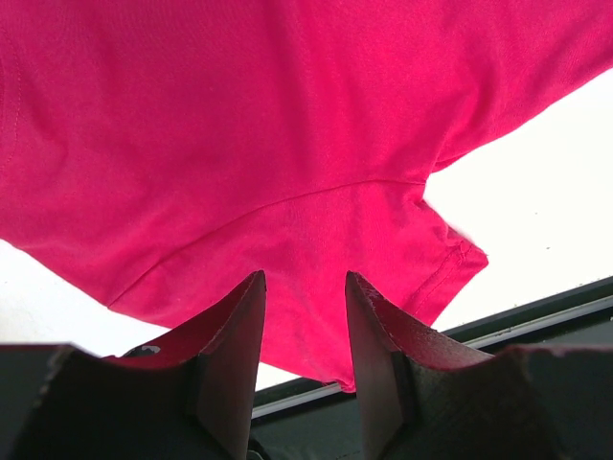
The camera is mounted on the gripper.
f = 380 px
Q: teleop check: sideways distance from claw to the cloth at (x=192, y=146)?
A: left by 0.061 metres
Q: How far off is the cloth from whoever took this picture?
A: around 0.201 metres
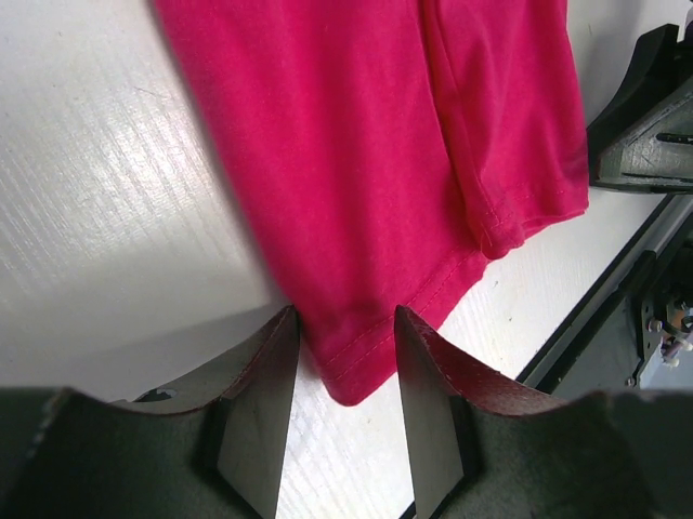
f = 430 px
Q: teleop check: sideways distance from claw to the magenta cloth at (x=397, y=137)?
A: right by 0.020 metres
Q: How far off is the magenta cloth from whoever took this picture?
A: around 0.156 metres
